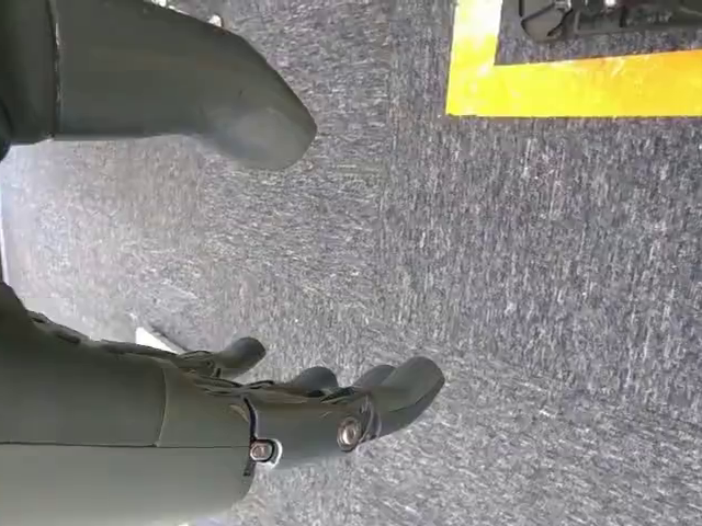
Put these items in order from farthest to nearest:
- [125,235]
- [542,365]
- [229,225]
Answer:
1. [125,235]
2. [229,225]
3. [542,365]

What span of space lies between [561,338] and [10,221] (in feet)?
8.210

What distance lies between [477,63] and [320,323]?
494 millimetres

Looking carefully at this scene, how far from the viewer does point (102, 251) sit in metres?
1.482

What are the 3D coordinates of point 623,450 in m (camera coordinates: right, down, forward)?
(0.306, 0.212, 0.556)

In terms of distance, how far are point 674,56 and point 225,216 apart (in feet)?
2.630

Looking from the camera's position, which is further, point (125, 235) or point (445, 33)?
point (125, 235)

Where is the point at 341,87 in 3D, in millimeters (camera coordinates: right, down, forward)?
(-16, -280, 756)

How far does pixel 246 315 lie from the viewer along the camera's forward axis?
102.2 cm

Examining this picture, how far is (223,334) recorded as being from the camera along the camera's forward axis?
43.12 inches

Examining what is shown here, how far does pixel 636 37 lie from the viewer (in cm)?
49.6

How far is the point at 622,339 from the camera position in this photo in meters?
0.540

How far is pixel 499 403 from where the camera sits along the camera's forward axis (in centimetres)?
65.1

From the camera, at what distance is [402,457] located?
0.778 metres

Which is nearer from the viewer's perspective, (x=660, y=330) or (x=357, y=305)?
(x=660, y=330)

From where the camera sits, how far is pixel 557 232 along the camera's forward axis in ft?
1.868

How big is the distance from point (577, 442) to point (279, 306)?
0.559 metres

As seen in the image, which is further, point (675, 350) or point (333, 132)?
point (333, 132)

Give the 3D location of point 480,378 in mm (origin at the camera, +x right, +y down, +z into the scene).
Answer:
(176, 158, 664)

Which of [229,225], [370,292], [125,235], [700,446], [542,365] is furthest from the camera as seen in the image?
[125,235]

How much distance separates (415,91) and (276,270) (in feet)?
1.420

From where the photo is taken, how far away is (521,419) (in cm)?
63.2

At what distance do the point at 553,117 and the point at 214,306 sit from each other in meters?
0.820
